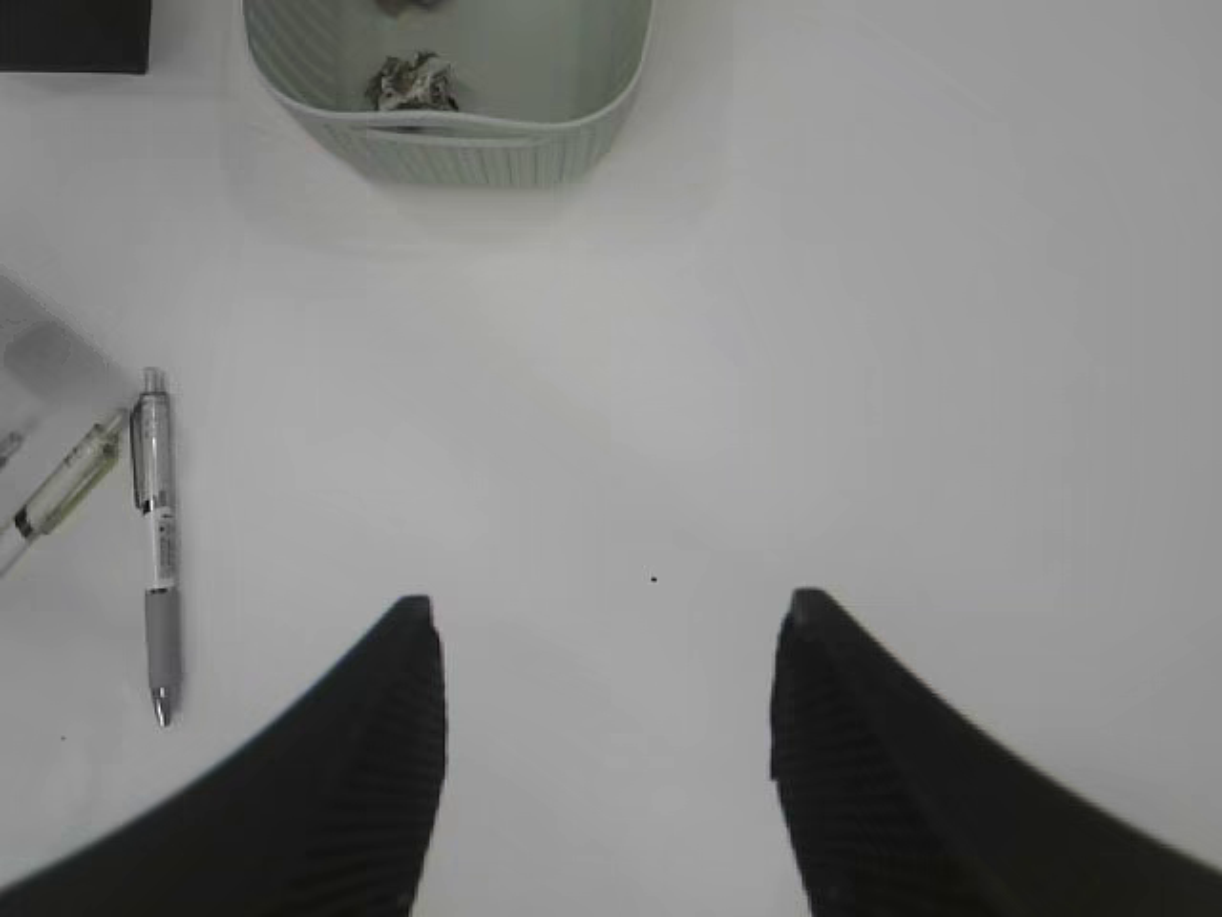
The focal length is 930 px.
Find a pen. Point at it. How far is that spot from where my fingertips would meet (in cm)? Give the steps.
Where the fingertips would meet: pixel (606, 619), depth ≈ 12.1 cm
Pen: pixel (149, 415), depth ≈ 40.4 cm
Forward = object depth - fingertip depth = 40.4 - 12.1 = 28.3 cm
Right of the fingertips ≈ -19.8 cm
Down from the fingertips ≈ -2.8 cm
Straight-line distance = √(forward² + right² + down²) = √(28.3² + (-19.8)² + (-2.8)²) = 34.7 cm
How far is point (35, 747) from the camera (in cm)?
39.6
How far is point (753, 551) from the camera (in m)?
0.415
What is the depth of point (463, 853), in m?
0.396
